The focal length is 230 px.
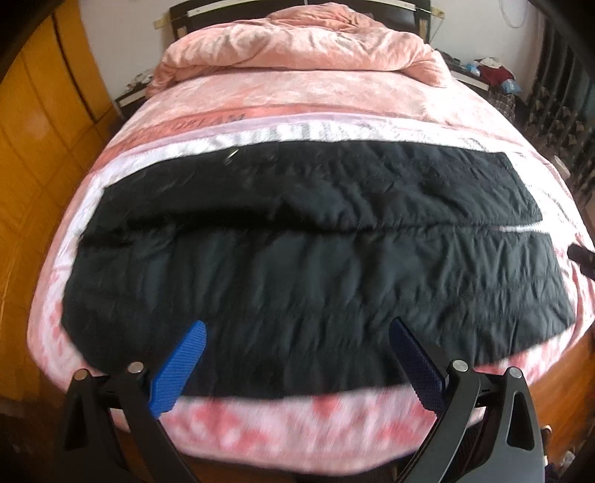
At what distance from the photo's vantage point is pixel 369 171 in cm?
33.2

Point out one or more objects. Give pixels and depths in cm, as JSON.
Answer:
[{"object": "pink bed", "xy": [298, 93], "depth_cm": 53.2}]

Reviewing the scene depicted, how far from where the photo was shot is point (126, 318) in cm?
21.4

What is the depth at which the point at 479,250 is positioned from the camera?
25.6 cm

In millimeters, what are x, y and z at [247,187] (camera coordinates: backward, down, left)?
(-288, -87, 66)

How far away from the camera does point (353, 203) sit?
29.2 cm

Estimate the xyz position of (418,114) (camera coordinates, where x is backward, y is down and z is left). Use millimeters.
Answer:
(-472, -376, -327)

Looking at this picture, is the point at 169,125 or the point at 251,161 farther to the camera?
the point at 169,125

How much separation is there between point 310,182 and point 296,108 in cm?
29.6

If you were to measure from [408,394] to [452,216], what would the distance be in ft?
0.830

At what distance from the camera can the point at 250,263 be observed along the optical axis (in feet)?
0.877

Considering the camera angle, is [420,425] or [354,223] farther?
[354,223]

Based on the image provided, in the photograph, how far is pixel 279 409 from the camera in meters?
0.197

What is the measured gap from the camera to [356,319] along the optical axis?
0.772 ft

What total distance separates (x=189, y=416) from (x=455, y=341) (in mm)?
319

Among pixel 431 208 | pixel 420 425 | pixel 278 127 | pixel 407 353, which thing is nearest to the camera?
pixel 407 353

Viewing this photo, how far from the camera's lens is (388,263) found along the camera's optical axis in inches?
10.30

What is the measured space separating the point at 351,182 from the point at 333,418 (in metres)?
0.307
